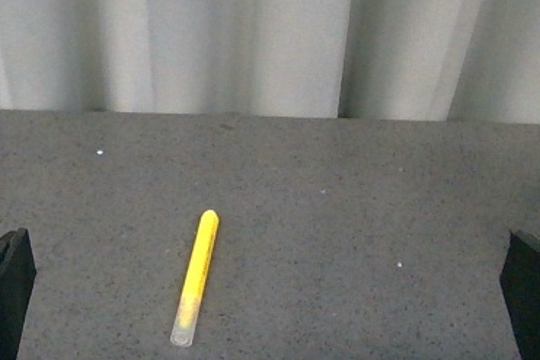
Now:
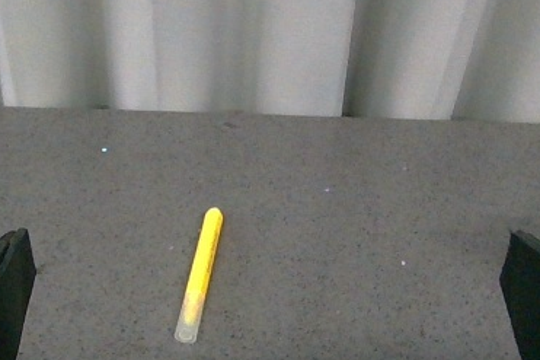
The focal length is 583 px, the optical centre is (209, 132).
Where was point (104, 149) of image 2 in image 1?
[99, 151]
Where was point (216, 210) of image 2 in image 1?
[211, 213]
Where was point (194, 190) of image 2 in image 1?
[190, 192]
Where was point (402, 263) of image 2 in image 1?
[398, 264]
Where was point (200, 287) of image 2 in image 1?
[195, 291]
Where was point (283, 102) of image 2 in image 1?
[279, 104]
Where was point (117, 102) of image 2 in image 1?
[112, 105]
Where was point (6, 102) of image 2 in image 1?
[1, 105]
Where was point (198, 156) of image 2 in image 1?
[194, 158]
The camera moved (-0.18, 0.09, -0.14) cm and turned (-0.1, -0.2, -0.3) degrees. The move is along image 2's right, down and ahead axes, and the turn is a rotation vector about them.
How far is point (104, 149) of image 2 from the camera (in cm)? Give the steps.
Match in image 1: (99, 151)
Lens distortion: small
Corrected for the turn = (99, 151) rotated by (0.1, 0.2, 0.3) degrees = (101, 149)
Disparity in x = 101 − 104 = -3 px, too small to triangulate
Depth by eye ≈ 60.2 cm
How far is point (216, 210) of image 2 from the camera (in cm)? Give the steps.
Match in image 1: (211, 213)
Lens distortion: small
Corrected for the turn = (211, 213) rotated by (0.1, 0.2, 0.3) degrees = (213, 212)
Disparity in x = 213 − 216 = -3 px, too small to triangulate
Depth by eye ≈ 50.7 cm
